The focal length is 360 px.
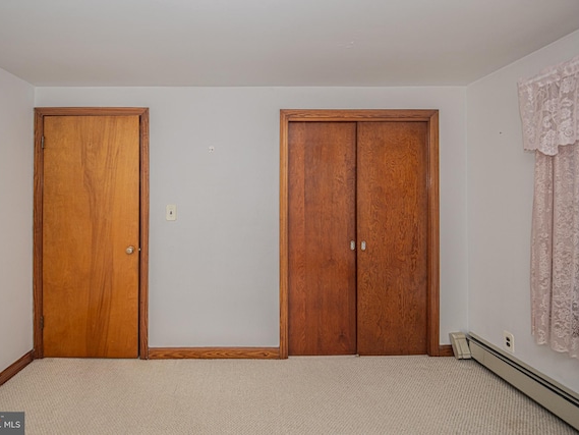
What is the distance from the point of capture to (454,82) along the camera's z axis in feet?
9.63

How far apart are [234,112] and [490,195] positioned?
2.13m

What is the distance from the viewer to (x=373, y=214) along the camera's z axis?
3.00 meters

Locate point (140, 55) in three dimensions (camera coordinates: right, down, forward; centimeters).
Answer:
(-98, -106, 230)

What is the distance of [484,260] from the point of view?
9.37 ft

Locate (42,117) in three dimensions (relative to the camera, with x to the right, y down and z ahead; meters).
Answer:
(-2.02, -0.82, 2.85)

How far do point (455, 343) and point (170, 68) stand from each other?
3.09 meters

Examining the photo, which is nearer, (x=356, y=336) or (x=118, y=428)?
(x=118, y=428)

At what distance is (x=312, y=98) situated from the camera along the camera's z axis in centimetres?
298

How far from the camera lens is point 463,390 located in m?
2.48

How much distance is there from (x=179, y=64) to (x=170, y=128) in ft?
2.03

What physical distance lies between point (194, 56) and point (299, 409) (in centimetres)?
237

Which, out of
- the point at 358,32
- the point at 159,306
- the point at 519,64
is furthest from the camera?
the point at 159,306

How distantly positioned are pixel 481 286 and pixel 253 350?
192cm

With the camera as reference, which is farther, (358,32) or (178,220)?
(178,220)

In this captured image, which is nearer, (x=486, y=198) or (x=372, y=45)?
(x=372, y=45)

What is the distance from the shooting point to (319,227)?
301cm

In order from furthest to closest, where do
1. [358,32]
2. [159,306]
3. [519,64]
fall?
[159,306] > [519,64] > [358,32]

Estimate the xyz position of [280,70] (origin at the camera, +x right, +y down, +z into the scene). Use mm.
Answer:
(-69, -1073, 2601)

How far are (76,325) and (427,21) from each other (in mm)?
3290

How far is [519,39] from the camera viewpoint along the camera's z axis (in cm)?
214

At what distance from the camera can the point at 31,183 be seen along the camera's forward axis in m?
2.82

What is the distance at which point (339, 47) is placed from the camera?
87.3 inches
